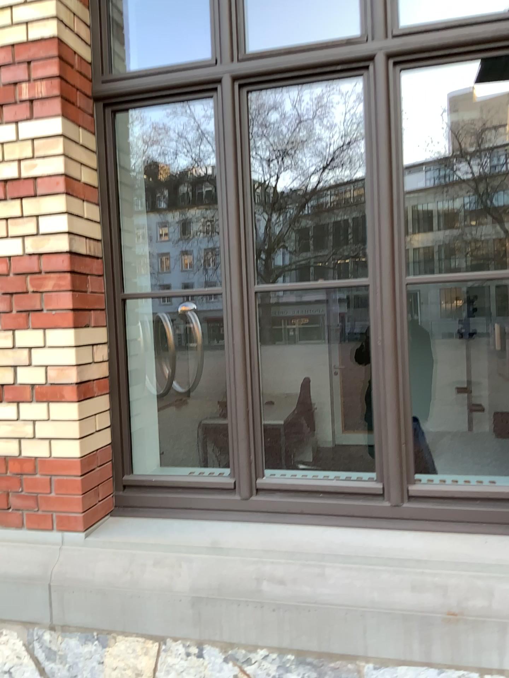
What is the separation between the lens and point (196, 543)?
6.63 feet

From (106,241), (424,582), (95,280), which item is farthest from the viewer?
(106,241)

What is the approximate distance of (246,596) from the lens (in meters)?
1.87

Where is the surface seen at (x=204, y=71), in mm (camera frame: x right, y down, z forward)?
(-189, -1001, 2162)

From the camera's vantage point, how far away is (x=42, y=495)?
7.05 feet

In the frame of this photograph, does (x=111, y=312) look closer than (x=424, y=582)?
No

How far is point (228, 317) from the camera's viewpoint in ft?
7.21

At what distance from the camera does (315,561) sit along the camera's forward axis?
1.87 m

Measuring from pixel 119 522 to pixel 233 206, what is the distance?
4.30 ft

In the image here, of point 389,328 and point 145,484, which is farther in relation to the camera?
point 145,484

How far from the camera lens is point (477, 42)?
1932mm

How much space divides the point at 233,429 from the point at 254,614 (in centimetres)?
65

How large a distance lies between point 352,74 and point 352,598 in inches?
71.6

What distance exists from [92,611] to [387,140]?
197 cm

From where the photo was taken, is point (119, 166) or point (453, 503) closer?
point (453, 503)

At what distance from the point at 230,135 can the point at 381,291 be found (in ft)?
2.71

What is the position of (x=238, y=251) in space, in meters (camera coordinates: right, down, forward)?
(-0.06, -0.31, 2.16)

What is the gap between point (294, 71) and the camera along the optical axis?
208cm

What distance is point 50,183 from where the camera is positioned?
81.8 inches

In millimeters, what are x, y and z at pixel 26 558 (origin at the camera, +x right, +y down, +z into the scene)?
(-854, 857, 2117)

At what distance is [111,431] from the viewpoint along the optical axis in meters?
2.30

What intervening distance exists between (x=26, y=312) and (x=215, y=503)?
103 cm

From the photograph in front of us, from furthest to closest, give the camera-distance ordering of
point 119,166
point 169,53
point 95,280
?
point 169,53, point 119,166, point 95,280
